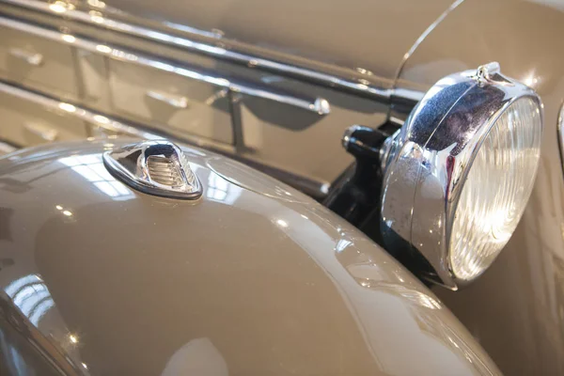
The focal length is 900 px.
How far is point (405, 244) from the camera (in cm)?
108.8
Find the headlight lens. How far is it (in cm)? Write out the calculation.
Pixel: (495, 189)
Endpoints: (462, 277), (529, 99)
Apparent span = sqrt((529 - 462)**2 + (277 - 99)**2) = 190 px
Real span ~ 22.5 cm
Distance = focal length * real span / apparent span = 900 * 22.5 / 190 = 106.6 cm
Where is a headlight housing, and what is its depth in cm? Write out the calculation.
Pixel: (462, 174)
Endpoints: (426, 277), (497, 65)
Apparent span = sqrt((497 - 426)**2 + (277 - 65)**2) = 224 px
Real span ~ 25.9 cm
Distance = focal length * real span / apparent span = 900 * 25.9 / 224 = 104.1 cm
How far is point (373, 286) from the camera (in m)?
0.98
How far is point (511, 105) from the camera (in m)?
1.02
